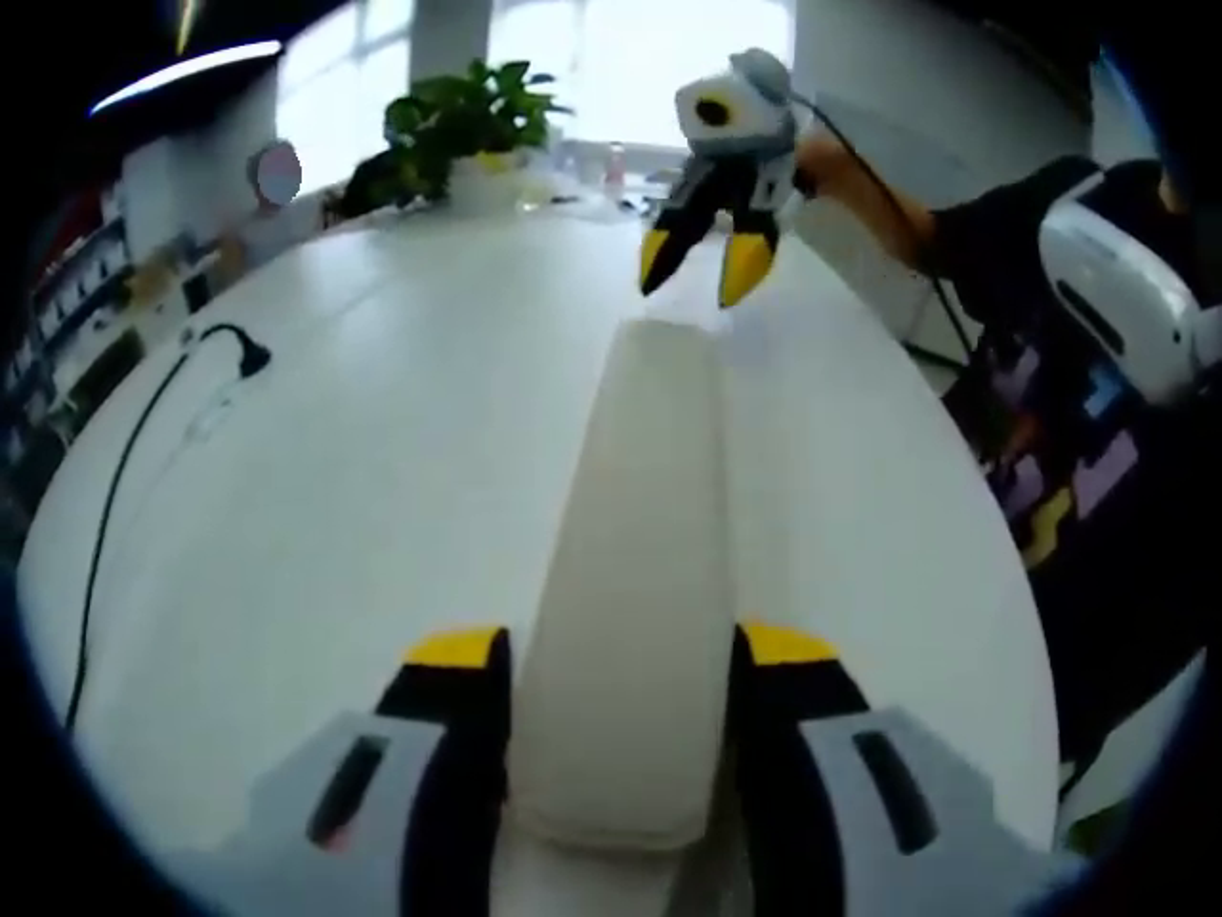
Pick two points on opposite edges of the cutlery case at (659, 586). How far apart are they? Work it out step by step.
Real span ≈ 5.3 cm
Endpoints: (547, 576), (730, 593)
Apparent span = sqrt((730 - 547)^2 + (593 - 576)^2) = 184 px
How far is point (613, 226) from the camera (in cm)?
57.1
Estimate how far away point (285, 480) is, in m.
0.160
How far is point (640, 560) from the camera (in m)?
0.115
